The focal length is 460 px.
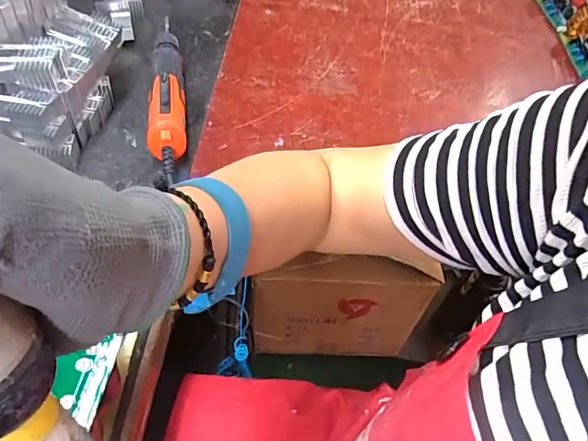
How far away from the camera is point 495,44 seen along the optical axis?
0.753 metres

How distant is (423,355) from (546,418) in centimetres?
102.2

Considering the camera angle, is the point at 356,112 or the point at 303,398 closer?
the point at 303,398

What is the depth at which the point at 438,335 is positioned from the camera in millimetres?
1191

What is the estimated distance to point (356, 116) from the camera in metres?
0.591

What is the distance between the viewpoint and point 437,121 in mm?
615

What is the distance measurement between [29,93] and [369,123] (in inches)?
15.22

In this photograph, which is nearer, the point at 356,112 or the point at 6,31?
the point at 6,31

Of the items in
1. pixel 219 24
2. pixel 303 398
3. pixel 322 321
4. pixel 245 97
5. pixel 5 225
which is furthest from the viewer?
pixel 322 321

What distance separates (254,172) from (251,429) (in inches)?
12.38

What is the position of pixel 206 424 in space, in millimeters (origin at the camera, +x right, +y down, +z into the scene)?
(-88, 205, 469)

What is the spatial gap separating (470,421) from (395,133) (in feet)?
1.404

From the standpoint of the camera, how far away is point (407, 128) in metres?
0.598

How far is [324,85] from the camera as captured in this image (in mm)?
628

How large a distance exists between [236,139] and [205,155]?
43 mm

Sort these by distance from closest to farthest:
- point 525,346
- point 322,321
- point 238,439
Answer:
point 525,346 → point 238,439 → point 322,321

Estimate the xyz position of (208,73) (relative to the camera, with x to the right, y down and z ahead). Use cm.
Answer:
(-11.7, -20.1, 62.6)

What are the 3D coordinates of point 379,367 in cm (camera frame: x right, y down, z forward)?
(21.3, 36.7, 117.9)

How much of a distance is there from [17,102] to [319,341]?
776 mm

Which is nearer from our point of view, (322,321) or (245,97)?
(245,97)

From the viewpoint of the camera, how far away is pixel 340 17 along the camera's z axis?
0.756 m

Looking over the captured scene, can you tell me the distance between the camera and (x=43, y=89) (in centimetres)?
45.3

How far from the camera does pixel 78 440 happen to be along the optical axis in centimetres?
16.1
